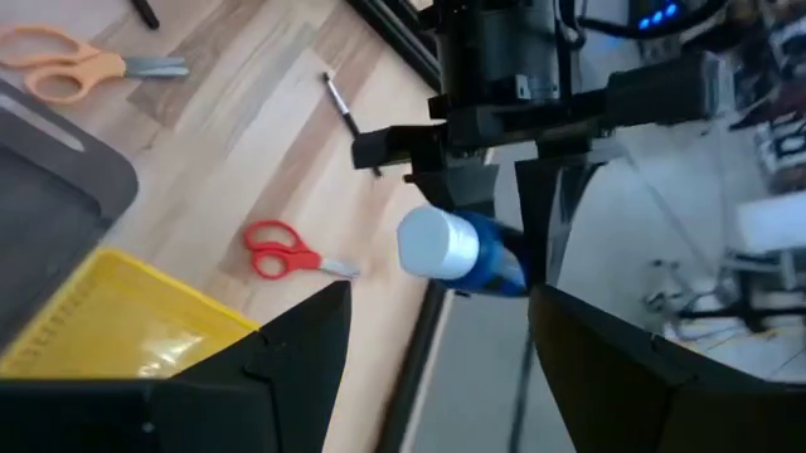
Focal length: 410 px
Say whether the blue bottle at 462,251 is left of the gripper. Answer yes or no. No.
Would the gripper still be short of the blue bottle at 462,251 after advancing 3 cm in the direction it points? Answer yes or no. Yes.
